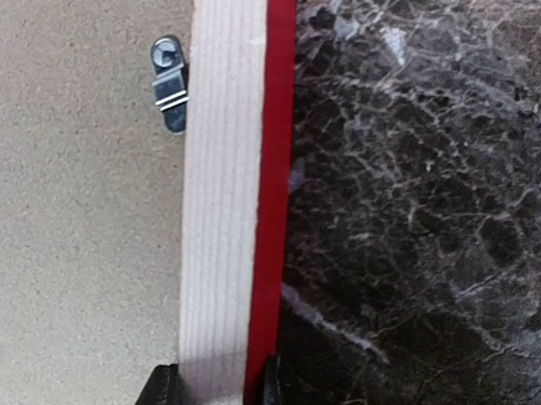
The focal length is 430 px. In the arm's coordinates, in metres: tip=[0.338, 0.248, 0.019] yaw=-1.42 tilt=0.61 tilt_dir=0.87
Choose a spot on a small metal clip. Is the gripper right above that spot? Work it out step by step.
Small metal clip: at (172, 97)
Going straight down, the gripper lands at: (221, 381)
Offset right in the picture: about -0.013 m
Offset up in the picture: about 0.068 m
Picture right, in the arm's axes = (cos(yaw), sin(yaw)) = (cos(-1.42), sin(-1.42)) = (0.150, -0.989)
Picture up, in the arm's axes = (-sin(yaw), cos(yaw)) = (0.989, 0.150)
Move = offset right * picture right + offset up * picture up = -0.013 * (0.150, -0.989) + 0.068 * (0.989, 0.150) = (0.065, 0.023) m
New position = tip + move = (0.338, 0.248) + (0.065, 0.023) = (0.403, 0.271) m
Length of the move = sqrt(0.065^2 + 0.023^2) = 0.069 m
Lined up (within 0.02 m)? 0.069 >= 0.02, so no
